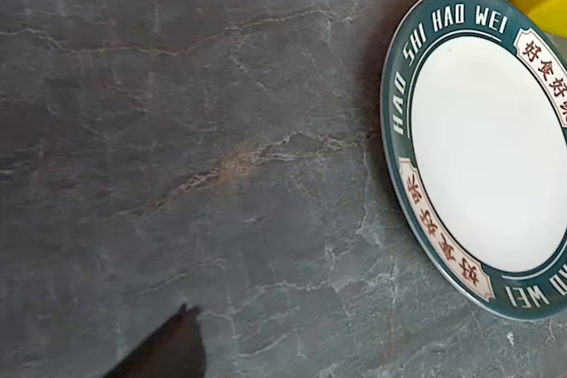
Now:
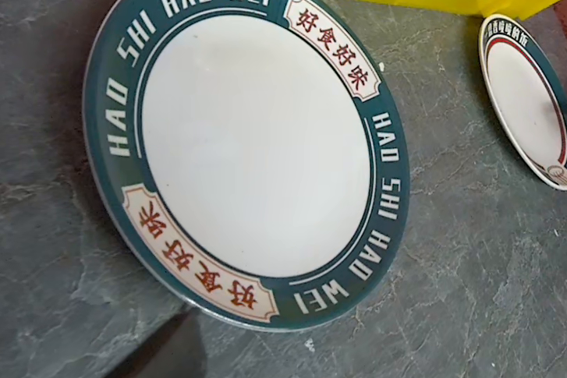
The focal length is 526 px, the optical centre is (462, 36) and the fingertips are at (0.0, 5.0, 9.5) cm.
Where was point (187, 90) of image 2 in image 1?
[441, 92]
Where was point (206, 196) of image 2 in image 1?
[448, 182]
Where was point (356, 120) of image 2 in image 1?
[564, 149]
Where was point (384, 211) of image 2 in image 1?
out of view
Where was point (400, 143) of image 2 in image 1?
out of view
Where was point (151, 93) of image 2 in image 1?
[418, 90]
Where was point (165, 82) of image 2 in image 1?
[428, 82]
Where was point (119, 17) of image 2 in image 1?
[407, 26]
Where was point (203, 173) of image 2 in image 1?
[446, 163]
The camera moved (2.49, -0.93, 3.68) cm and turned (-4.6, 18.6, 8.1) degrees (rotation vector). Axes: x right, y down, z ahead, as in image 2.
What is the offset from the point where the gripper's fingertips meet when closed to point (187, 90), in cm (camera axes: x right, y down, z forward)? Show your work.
Same point in image 1: (441, 92)
Lens distortion: small
Without the rotation = (441, 92) rotated by (4.6, -18.6, -8.1) degrees = (268, 67)
Parallax in x = 268 - 187 = 81 px
Pixels from centre = 268 - 462 = -194 px
Depth = (focal length * move right - pixels from centre * move ahead) / parallax = (526 * 2.49 - (-194) * 3.68) / 81 = (1309.74 - (-713.92)) / 81 = 2023.66 / 81 = 25.0 cm
Right of the camera ≈ -13.1 cm
Down from the camera ≈ 2.4 cm
Offset = (right, down, depth) - fingertips = (-13.1, 2.4, 25.0) - (0.0, 5.0, 9.5) = (-13.1, -2.6, 15.5) cm
If I closed now, would that point be between the fingertips? no
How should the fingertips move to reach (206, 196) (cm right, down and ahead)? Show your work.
Same point in image 1: (448, 182)
Lens distortion: small
Without the rotation = (448, 182) rotated by (4.6, -18.6, -8.1) degrees = (291, 157)
Parallax in x = 291 - 206 = 85 px
Pixels from centre = 291 - 462 = -171 px
Depth = (focal length * move right - pixels from centre * move ahead) / parallax = (526 * 2.49 - (-171) * 3.68) / 85 = (1309.74 - (-629.28)) / 85 = 1939.02 / 85 = 22.8 cm
Right of the camera ≈ -11.1 cm
Down from the camera ≈ 6.5 cm
Offset = (right, down, depth) - fingertips = (-11.1, 6.5, 22.8) - (0.0, 5.0, 9.5) = (-11.1, 1.5, 13.3) cm
If I closed now, would that point be between the fingertips? no
